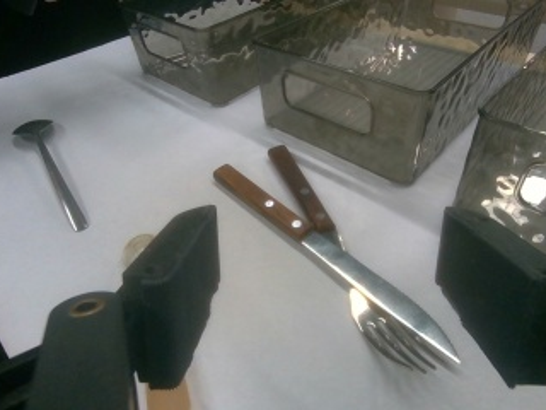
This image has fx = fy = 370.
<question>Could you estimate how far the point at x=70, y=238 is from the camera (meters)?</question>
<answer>0.265 m</answer>
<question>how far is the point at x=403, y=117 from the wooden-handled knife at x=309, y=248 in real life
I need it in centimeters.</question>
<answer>10.3 cm</answer>
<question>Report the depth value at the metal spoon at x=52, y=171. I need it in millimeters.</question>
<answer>318 mm</answer>
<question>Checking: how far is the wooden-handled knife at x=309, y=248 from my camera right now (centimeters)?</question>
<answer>22.8 cm</answer>
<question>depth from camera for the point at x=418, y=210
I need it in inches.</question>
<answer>9.9 in</answer>
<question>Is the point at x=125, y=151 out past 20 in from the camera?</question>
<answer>No</answer>
